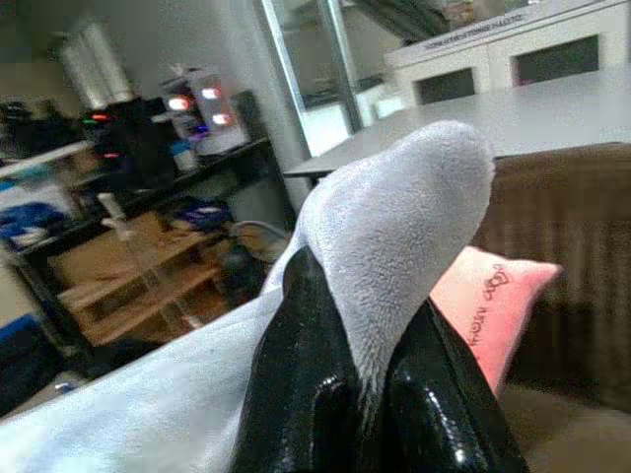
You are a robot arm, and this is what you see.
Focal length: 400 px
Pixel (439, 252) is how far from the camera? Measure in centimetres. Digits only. 6.9
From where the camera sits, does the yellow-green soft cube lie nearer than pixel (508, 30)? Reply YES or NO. not in the image
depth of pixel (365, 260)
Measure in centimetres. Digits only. 6.5
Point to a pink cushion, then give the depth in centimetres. (494, 295), 55.2 centimetres
